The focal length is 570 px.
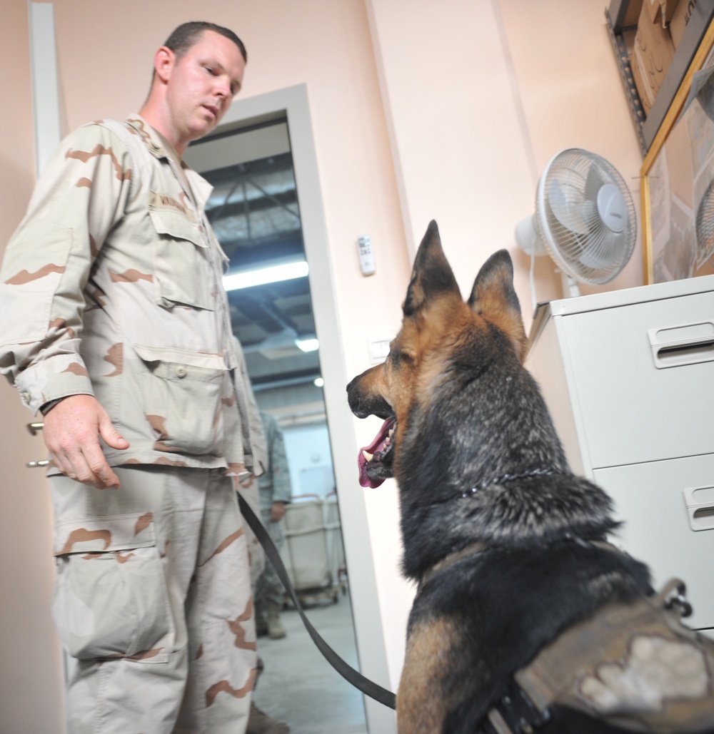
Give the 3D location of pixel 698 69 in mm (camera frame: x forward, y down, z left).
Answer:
(1589, -829, -951)

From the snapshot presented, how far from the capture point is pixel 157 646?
1.07 metres

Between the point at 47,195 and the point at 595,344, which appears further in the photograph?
the point at 595,344

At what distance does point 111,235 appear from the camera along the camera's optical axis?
125 centimetres

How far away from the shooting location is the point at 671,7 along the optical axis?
1799 mm

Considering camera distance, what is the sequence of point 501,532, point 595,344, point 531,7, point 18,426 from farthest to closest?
point 531,7 → point 18,426 → point 595,344 → point 501,532

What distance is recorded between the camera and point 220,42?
153cm

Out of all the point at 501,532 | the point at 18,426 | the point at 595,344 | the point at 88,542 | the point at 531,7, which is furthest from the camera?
the point at 531,7

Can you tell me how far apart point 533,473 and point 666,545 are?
0.64 meters

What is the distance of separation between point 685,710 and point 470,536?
1.11ft

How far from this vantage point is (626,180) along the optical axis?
2242 millimetres

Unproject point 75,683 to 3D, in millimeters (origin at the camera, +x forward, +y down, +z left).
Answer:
(1045, 580, 516)

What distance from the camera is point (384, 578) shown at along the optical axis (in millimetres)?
2184

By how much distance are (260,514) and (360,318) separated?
189cm

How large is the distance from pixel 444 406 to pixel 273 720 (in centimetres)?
200

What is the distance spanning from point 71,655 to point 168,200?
3.19 ft

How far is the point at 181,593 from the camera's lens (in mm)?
1181

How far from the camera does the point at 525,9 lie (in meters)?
2.50

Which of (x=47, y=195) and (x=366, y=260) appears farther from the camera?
(x=366, y=260)

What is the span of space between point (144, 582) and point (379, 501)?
1.28 meters

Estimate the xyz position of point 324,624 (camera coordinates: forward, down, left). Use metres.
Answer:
(4.50, 2.03, 0.26)

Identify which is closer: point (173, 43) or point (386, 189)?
point (173, 43)

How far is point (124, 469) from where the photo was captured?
111 centimetres
